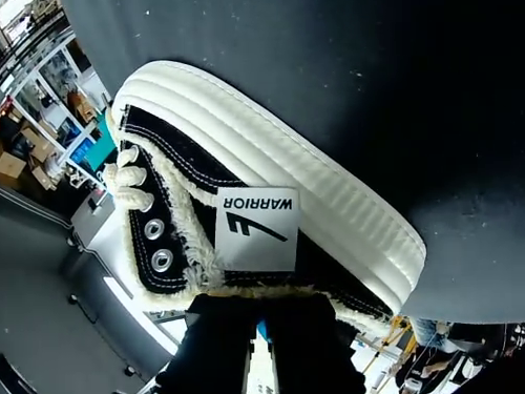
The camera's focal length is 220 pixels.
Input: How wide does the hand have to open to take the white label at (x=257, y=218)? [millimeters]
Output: 32
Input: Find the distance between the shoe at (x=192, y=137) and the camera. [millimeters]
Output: 98
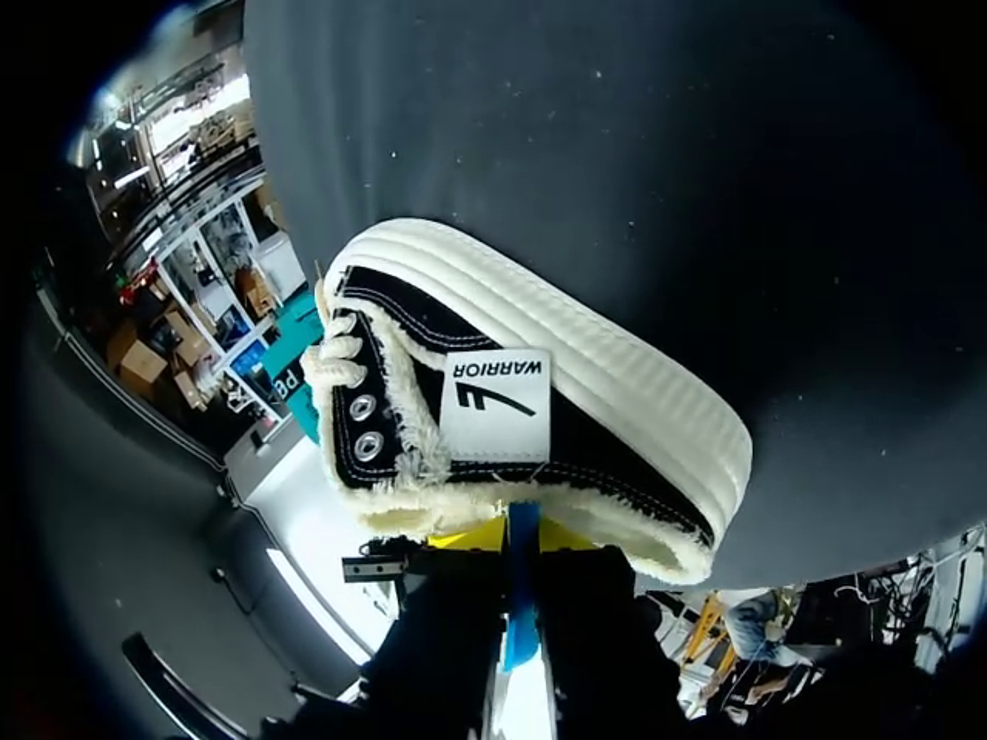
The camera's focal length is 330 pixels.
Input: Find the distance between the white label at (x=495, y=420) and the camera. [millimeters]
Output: 93
